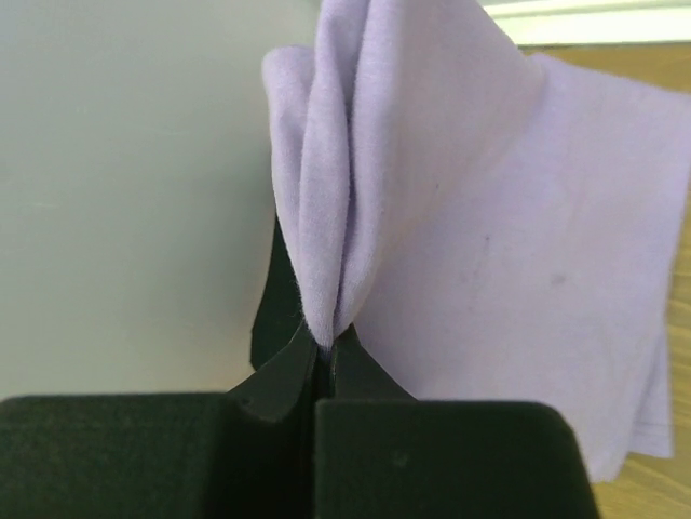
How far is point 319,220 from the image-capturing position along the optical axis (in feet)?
0.353

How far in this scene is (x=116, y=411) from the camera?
3.3 cm

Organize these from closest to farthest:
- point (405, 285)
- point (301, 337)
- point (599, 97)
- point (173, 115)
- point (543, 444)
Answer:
point (543, 444)
point (301, 337)
point (405, 285)
point (599, 97)
point (173, 115)

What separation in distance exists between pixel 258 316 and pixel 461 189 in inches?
9.11

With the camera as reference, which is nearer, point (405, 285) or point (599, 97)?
point (405, 285)

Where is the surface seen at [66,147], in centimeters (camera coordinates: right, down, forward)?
(-16.6, -6.9, 24.6)

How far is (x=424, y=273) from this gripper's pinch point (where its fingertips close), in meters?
0.085

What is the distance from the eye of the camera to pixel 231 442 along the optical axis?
3.8 cm

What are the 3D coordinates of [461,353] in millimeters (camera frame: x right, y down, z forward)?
(62, 48, 230)

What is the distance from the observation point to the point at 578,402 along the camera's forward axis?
9.53 inches

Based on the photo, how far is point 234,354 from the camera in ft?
1.313

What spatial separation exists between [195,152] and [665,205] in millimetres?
316

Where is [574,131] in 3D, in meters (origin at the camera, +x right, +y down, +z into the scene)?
(0.138, -0.081, 0.256)

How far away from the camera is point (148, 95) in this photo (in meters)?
0.279

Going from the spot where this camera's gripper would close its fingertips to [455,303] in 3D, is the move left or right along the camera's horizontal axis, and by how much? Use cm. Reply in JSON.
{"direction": "right", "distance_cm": 6.4}

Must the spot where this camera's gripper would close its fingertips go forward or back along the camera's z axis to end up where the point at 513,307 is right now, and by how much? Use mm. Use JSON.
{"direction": "forward", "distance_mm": 90}

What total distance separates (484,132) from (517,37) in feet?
0.452

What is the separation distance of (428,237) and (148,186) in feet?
0.653

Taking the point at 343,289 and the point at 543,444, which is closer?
the point at 543,444

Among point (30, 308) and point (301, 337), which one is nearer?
point (301, 337)

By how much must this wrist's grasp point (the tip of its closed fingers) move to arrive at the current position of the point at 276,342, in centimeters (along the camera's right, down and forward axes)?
(-5.4, 4.7, 20.9)

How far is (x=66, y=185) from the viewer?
25.1 cm

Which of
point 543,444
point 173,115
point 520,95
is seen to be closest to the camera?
point 543,444

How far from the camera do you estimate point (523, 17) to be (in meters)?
0.306

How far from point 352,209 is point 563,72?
231 millimetres

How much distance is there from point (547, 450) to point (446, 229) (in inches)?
7.98

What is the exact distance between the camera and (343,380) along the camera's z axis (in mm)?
84
